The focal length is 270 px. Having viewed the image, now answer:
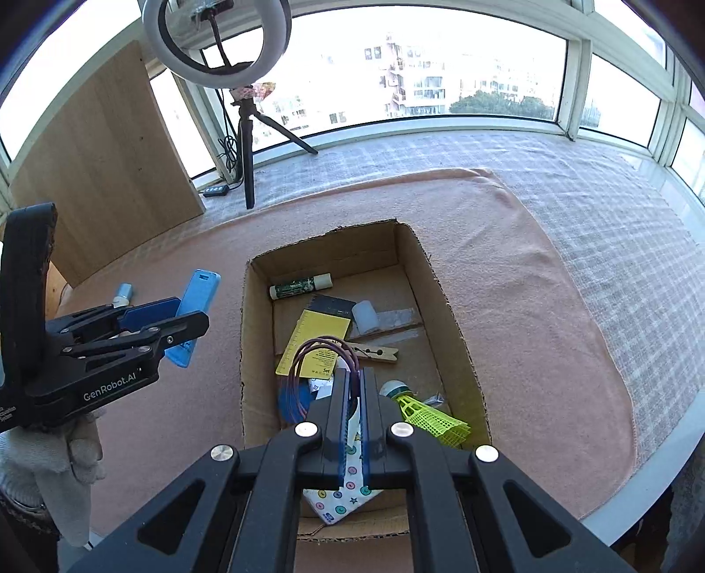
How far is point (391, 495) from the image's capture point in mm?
185

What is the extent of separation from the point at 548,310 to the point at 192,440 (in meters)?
0.421

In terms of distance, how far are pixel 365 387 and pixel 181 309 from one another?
16.5 cm

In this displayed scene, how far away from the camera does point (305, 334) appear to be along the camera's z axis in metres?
0.255

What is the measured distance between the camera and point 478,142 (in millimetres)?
457

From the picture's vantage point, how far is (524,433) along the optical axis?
0.631 ft

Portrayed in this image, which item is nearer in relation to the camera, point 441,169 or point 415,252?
point 415,252

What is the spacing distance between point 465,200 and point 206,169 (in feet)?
1.831

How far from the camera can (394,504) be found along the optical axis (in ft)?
0.594

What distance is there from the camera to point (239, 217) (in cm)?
40.8

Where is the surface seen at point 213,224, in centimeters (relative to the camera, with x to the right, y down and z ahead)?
(-25.1, -14.6, 42.7)

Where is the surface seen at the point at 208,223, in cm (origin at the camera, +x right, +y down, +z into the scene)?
(-26.6, -15.1, 43.4)

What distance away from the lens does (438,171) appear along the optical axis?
39.2 centimetres

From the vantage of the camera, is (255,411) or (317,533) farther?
(255,411)

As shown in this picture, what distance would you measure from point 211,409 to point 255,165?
486 mm

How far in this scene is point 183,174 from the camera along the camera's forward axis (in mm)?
385

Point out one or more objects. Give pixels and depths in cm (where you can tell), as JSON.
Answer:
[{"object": "yellow notepad", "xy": [320, 331]}, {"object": "cardboard box", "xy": [435, 319], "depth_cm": 23.2}]

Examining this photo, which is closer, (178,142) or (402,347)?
(402,347)
